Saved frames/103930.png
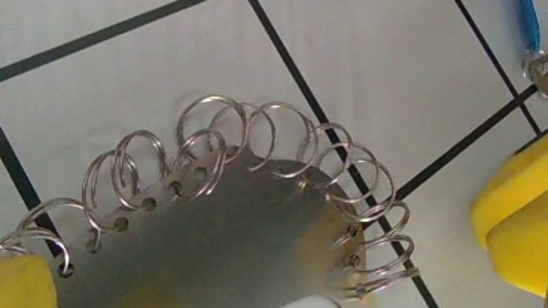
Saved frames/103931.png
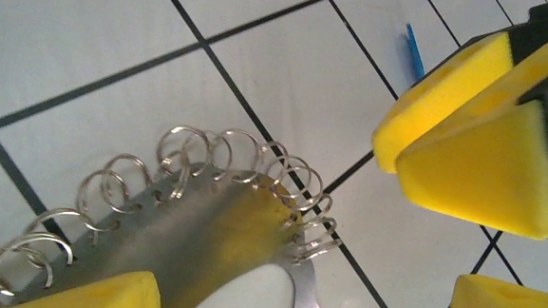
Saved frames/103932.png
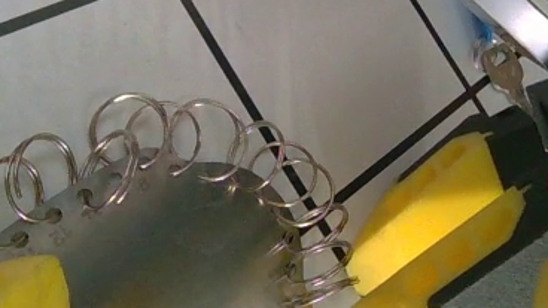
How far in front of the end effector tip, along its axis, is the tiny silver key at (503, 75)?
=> About 0.173 metres.
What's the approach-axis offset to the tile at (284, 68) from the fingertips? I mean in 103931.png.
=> About 0.145 metres.
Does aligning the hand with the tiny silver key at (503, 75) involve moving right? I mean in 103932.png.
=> Yep.
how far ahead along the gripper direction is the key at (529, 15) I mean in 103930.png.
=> About 0.203 metres.
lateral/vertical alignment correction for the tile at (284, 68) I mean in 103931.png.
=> 0.011 metres to the left and 0.022 metres up.
